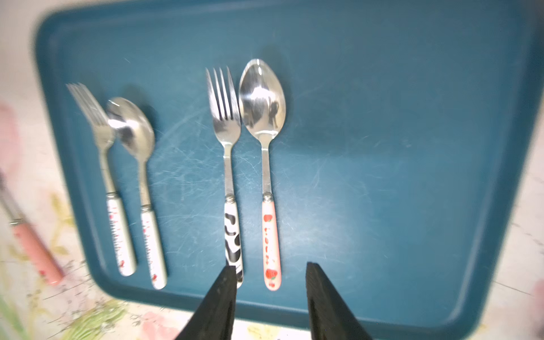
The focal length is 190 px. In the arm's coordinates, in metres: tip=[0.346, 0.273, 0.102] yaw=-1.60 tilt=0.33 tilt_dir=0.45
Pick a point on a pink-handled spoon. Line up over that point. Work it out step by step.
Pink-handled spoon: at (269, 236)
Going straight down, the gripper lands at: (284, 211)
Error right in the picture ≈ -0.013 m
Error up in the picture ≈ -0.019 m
Picture right, in the arm's axes = (cos(yaw), sin(yaw)) = (cos(-1.60), sin(-1.60)) = (-0.029, -1.000)
Picture up, in the arm's axes = (-sin(yaw), cos(yaw)) = (1.000, -0.029)
Move = error right · picture right + error up · picture up = -0.013 · (-0.029, -1.000) + (-0.019) · (1.000, -0.029) = (-0.019, 0.014) m
Goal = tip + move = (0.346, 0.273) + (-0.019, 0.014) = (0.327, 0.287) m
Distance to move = √((-0.019)² + 0.014²) = 0.024 m
Lined up before moving (within 0.02 m)? 0.024 ≥ 0.02, so no
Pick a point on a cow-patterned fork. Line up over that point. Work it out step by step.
Cow-patterned fork: at (232, 236)
Going straight down, the gripper lands at: (284, 211)
Error right in the picture ≈ -0.047 m
Error up in the picture ≈ -0.021 m
Picture right, in the arm's axes = (cos(yaw), sin(yaw)) = (cos(-1.60), sin(-1.60)) = (-0.029, -1.000)
Picture up, in the arm's axes = (-sin(yaw), cos(yaw)) = (1.000, -0.029)
Move = error right · picture right + error up · picture up = -0.047 · (-0.029, -1.000) + (-0.021) · (1.000, -0.029) = (-0.020, 0.048) m
Goal = tip + move = (0.346, 0.273) + (-0.020, 0.048) = (0.326, 0.321) m
Distance to move = √((-0.020)² + 0.048²) = 0.052 m
Lined up before moving (within 0.02 m)? 0.052 ≥ 0.02, so no
